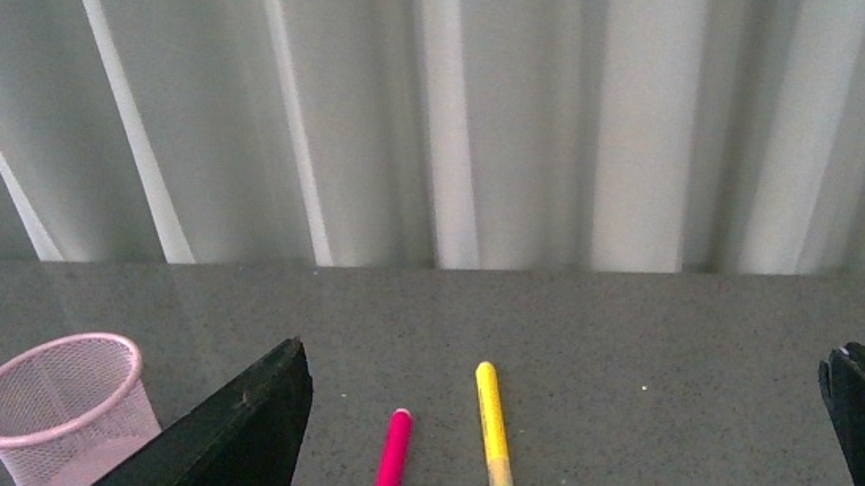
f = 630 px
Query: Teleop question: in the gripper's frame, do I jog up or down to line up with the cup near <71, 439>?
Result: down
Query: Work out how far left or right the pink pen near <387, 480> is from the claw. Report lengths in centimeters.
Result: left 8.7 centimeters
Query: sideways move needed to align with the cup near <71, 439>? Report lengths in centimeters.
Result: left 24.9 centimeters
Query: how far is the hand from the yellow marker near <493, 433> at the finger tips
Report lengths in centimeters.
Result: 36.8 centimeters
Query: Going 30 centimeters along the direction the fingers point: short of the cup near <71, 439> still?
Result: no
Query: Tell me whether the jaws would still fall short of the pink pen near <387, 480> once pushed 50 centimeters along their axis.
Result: no
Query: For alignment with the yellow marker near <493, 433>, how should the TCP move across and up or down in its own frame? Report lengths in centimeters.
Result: left 1.7 centimeters and down 28.4 centimeters
